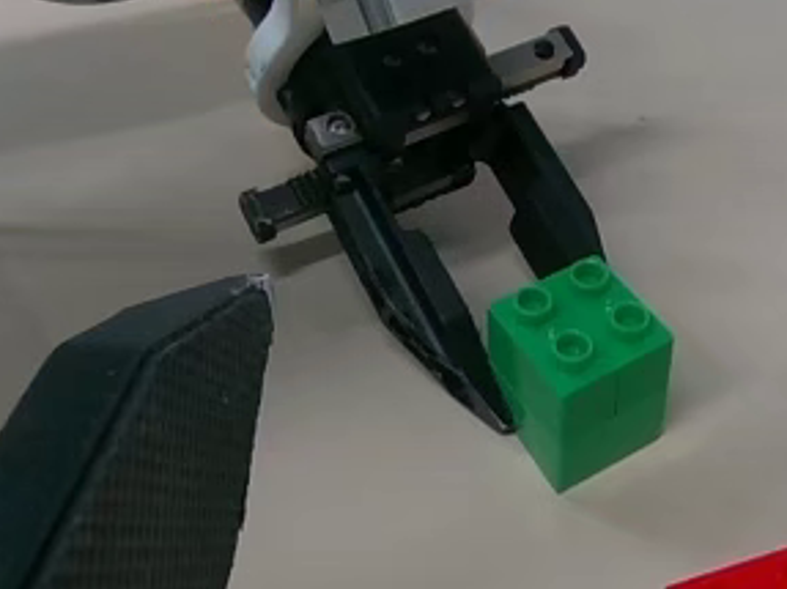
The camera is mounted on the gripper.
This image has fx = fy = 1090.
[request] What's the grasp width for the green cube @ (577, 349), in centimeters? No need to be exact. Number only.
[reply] 4
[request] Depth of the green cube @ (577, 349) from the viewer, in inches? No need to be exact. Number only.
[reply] 9
